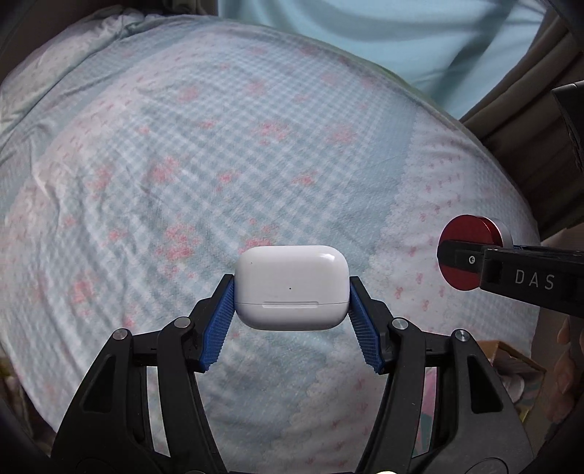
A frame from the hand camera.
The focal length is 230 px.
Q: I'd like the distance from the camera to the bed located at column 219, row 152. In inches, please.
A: Around 11.3 inches
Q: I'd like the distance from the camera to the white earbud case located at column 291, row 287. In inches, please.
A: Around 4.1 inches
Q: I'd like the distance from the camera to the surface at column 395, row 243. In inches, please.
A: Around 10.9 inches
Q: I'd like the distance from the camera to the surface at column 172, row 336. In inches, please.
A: Around 2.6 inches
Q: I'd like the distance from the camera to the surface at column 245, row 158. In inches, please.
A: Around 11.4 inches
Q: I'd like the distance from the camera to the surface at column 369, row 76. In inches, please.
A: Around 16.5 inches
